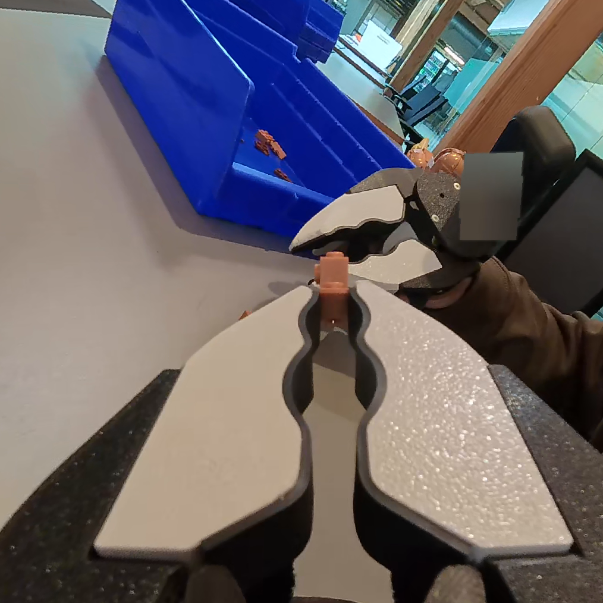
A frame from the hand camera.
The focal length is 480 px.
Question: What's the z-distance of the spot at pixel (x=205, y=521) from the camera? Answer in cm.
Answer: approx. 6.6 cm

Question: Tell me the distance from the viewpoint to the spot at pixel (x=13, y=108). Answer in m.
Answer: approx. 0.338 m

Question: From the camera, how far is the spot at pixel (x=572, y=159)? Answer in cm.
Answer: approx. 27.3 cm

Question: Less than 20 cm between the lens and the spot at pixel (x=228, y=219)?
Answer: nope

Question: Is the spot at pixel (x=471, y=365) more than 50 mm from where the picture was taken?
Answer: yep

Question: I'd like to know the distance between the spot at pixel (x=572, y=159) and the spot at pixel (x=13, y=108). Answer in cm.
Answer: approx. 35.4 cm

